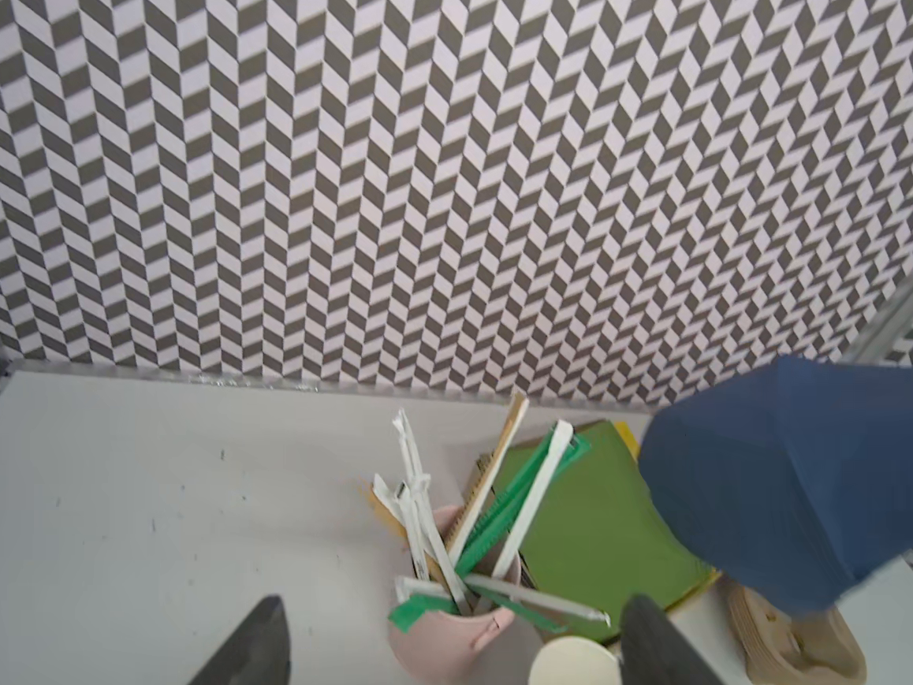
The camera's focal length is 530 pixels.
Operator: How far forward, along the gripper's axis, is the pink cup at x=437, y=649 from the tips of the jaws in millimeters? Tell me briefly.
Robot: 206 millimeters from the fingertips.
Operator: Which direction and how far sideways to align the fingertips with the pink cup at x=437, y=649 in millimeters? Tell me briefly.
Robot: Roughly 3 millimeters right.
